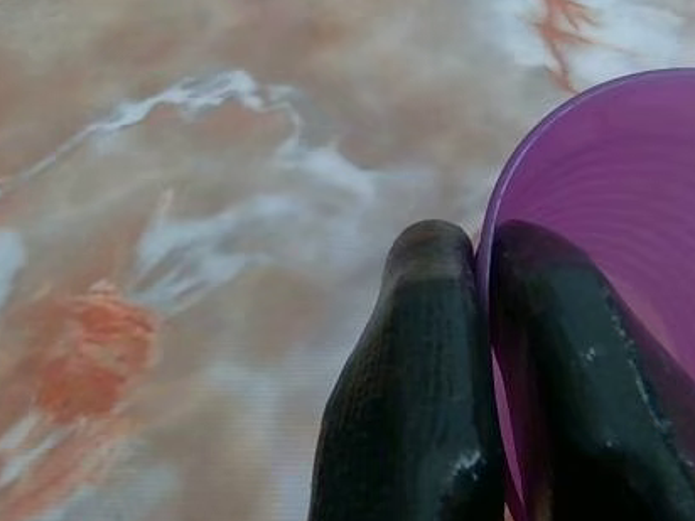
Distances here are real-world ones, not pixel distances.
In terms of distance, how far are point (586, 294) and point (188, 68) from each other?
0.218 m

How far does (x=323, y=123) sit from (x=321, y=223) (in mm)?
41

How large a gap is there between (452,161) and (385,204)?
0.026 metres

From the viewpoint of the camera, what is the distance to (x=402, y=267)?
81mm

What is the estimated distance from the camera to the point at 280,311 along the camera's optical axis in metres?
0.191

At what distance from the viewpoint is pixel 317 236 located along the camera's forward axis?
0.203 m

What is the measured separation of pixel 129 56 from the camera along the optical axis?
26.7 centimetres

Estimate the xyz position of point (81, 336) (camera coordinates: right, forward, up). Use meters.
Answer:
(-0.074, 0.200, -0.021)

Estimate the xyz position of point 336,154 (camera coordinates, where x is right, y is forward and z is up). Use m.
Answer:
(-0.004, 0.219, 0.034)

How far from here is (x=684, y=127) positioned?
0.392 ft

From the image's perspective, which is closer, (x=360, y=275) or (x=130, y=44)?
(x=360, y=275)

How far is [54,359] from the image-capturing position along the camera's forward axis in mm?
197

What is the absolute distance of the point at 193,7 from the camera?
0.277 meters

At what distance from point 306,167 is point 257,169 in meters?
0.016

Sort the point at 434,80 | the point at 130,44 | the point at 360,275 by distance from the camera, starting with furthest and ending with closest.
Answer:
the point at 130,44 → the point at 434,80 → the point at 360,275

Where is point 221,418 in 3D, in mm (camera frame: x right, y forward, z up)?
(-31, 178, -39)

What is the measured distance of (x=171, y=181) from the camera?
226mm

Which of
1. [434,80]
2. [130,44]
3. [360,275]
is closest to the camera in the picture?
[360,275]

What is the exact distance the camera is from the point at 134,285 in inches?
8.09

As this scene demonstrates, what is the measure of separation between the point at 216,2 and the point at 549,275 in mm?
241

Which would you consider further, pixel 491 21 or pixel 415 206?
pixel 491 21

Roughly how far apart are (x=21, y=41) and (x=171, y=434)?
194 millimetres
